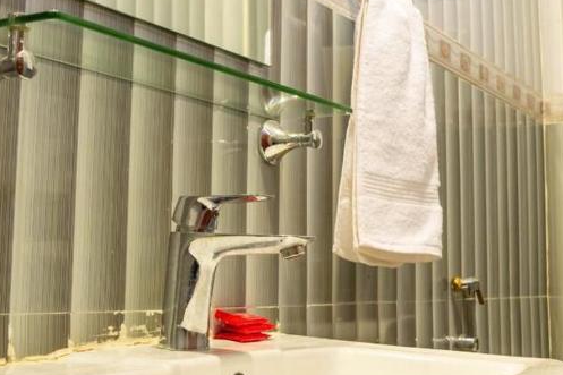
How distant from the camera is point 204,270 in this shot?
1.11 metres

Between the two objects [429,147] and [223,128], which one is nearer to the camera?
[223,128]

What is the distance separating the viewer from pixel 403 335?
1788 mm

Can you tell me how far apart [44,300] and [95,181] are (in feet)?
0.53

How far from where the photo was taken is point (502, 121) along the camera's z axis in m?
2.33

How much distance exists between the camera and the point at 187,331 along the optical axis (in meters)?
1.09

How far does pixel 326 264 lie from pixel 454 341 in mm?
510

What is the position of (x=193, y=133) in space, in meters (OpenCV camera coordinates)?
(-0.12, -0.08, 1.27)

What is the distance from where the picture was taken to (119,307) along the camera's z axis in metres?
1.12

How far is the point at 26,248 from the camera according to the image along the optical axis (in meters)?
1.01

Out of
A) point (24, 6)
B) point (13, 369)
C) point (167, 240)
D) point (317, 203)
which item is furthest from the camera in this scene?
point (317, 203)

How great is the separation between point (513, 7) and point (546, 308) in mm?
898

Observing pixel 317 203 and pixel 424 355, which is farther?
pixel 317 203

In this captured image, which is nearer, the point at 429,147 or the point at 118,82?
the point at 118,82

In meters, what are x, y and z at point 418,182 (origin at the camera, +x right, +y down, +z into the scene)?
(0.24, -0.01, 1.54)

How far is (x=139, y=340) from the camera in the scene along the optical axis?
1141 mm

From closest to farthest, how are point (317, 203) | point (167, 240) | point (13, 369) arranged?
point (13, 369) < point (167, 240) < point (317, 203)

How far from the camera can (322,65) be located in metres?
1.57

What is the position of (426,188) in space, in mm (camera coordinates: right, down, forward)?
(259, 2, 1570)

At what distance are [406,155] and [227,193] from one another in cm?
35

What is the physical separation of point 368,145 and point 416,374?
1.49 ft

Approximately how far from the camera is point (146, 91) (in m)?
1.18

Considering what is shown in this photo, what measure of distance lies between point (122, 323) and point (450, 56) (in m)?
1.19
